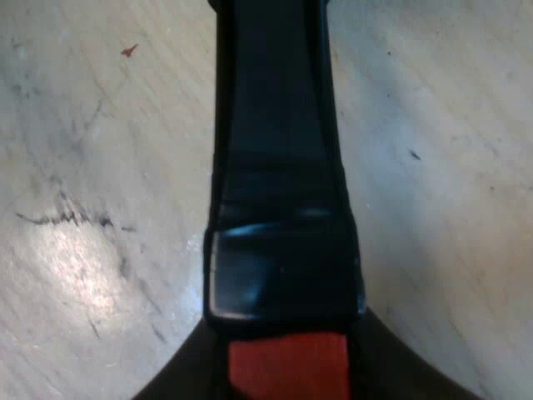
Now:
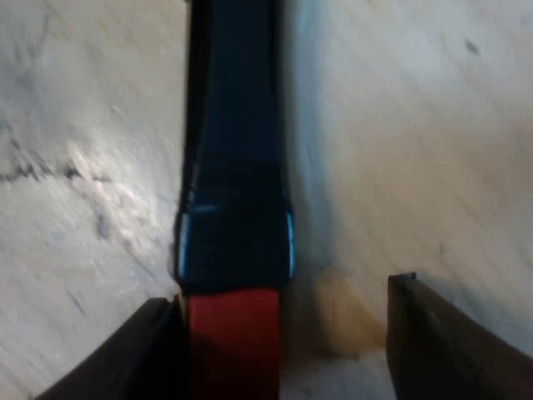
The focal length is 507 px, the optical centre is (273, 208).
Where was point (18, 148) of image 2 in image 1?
[65, 198]
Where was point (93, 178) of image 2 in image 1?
[122, 228]
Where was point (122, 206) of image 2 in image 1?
[141, 252]
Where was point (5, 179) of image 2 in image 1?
[50, 222]
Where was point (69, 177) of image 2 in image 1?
[103, 225]
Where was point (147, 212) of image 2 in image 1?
[161, 259]
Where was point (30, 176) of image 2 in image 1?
[71, 221]
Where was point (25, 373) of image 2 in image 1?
[43, 385]
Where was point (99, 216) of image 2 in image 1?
[123, 258]
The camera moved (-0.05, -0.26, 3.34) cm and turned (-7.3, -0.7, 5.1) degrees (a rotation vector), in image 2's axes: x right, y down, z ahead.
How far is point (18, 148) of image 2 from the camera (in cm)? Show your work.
Same point in image 1: (65, 198)
Lens distortion: small
Corrected for the turn = (65, 198) rotated by (7.3, 0.7, -5.1) degrees = (68, 152)
Disparity in x = 68 - 18 = 50 px
Pixels from centre = 68 - 273 = -205 px
Depth = (focal length * move right - pixels from centre * move ahead) / disparity = (507 * (-0.05) - (-205) * 3.34) / 50 = (-25.35 - (-684.7)) / 50 = 659.35 / 50 = 13.2 cm
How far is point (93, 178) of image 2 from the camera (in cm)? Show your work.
Same point in image 1: (122, 228)
Lens distortion: small
Corrected for the turn = (122, 228) rotated by (7.3, 0.7, -5.1) degrees = (128, 176)
Disparity in x = 128 - 93 = 35 px
Pixels from centre = 128 - 273 = -145 px
Depth = (focal length * move right - pixels from centre * move ahead) / disparity = (507 * (-0.05) - (-145) * 3.34) / 35 = (-25.35 - (-484.3)) / 35 = 458.95 / 35 = 13.1 cm
